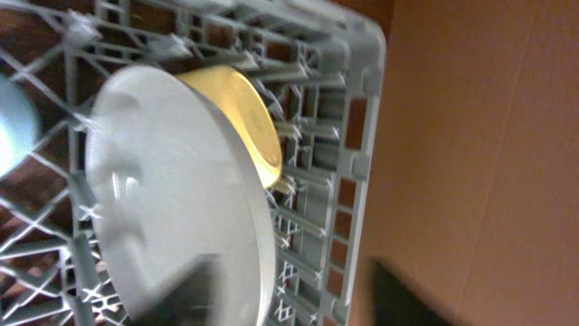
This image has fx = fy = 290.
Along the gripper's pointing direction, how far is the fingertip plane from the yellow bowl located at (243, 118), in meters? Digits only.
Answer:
0.162
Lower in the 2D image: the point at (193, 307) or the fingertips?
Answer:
the point at (193, 307)
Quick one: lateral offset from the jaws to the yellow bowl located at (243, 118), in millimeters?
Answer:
36 left
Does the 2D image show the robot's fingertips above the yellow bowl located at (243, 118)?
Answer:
no
